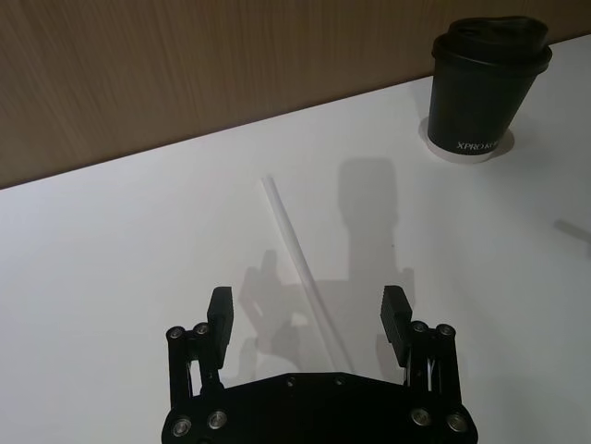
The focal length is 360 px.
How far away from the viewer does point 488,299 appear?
0.236m

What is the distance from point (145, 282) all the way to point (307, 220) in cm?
13.0

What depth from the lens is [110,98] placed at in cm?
33.3

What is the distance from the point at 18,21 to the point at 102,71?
6.2 cm

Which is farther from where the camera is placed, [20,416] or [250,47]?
[250,47]

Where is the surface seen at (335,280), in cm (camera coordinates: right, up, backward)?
(2.9, -3.9, -25.2)

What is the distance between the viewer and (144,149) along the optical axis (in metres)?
0.381

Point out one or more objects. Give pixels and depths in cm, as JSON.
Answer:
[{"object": "cup", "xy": [485, 92], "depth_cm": 27.9}, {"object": "straw", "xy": [291, 236], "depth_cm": 28.4}]

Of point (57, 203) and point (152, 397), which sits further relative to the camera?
point (57, 203)

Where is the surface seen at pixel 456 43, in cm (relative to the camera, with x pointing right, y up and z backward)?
(12.5, 13.9, -27.7)

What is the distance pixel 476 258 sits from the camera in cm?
26.0

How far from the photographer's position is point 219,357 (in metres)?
0.149

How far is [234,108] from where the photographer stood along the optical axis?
39.5cm

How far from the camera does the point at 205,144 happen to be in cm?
38.3

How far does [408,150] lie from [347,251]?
0.147 meters

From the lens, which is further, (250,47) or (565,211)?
(250,47)

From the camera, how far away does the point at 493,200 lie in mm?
302

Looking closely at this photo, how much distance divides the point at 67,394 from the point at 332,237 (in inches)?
7.74
